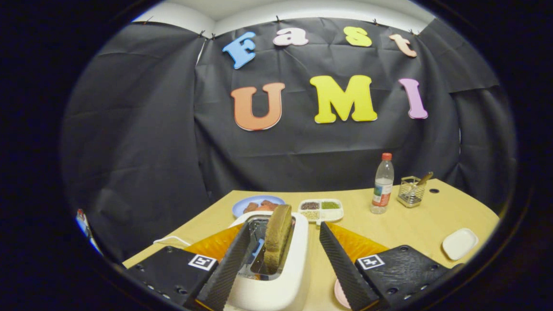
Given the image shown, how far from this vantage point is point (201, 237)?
36.8 cm

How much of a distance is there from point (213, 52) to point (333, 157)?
3.791 ft

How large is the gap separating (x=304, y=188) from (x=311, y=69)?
2.584 feet

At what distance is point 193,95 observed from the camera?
2.653ft

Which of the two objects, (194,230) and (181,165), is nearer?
(194,230)

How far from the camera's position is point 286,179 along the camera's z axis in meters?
0.835

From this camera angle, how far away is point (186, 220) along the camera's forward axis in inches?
27.73

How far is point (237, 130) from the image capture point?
0.858 metres

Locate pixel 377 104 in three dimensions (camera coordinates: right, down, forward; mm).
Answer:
(572, -338, 697)

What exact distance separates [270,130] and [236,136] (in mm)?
203

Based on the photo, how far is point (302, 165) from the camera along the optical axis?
815 millimetres

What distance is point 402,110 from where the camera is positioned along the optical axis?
639 mm

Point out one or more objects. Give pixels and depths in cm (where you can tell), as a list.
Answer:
- wire basket (411,191)
- small white dish (459,243)
- pink plate (339,293)
- white divided tray (321,210): 49.4 cm
- white toaster (285,287)
- bottle (382,182): 39.6 cm

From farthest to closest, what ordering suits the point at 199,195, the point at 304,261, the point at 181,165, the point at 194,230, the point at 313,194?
the point at 199,195 → the point at 181,165 → the point at 313,194 → the point at 194,230 → the point at 304,261

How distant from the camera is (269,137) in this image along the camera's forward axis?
32.80 inches

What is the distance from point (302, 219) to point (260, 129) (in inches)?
27.19

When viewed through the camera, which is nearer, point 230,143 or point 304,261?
point 304,261

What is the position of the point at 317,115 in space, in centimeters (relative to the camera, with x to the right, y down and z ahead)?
(21.7, -24.9, 78.5)
